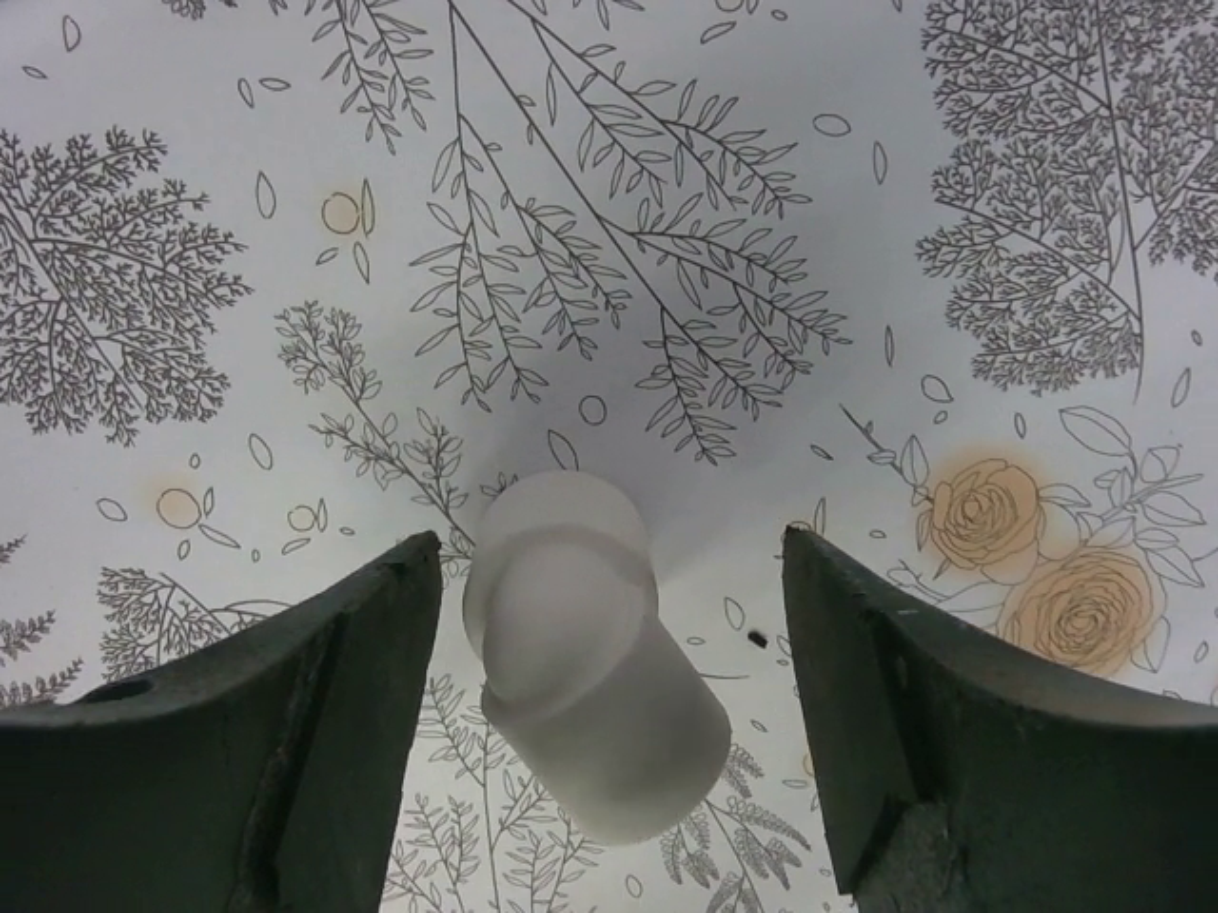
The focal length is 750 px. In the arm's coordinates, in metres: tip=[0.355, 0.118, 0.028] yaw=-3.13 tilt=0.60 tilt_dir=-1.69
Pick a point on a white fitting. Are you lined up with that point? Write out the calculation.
White fitting: pixel (594, 695)
Going straight down, the gripper lands at: (610, 557)
Offset right in the image ≈ -0.005 m
Offset up in the image ≈ -0.007 m
Image right, in the arm's axes = (cos(yaw), sin(yaw)) = (cos(-3.13), sin(-3.13)) = (-1.000, -0.012)
Image up, in the arm's axes = (-sin(yaw), cos(yaw)) = (0.012, -1.000)
Move = offset right × image right + offset up × image up = -0.005 × (-1.000, -0.012) + (-0.007) × (0.012, -1.000) = (0.005, 0.007) m
New position = tip + move = (0.355, 0.118) + (0.005, 0.007) = (0.360, 0.125) m
Length of the move = √(0.005² + 0.007²) = 0.009 m
Lined up (within 0.02 m)? 0.009 < 0.02, so yes
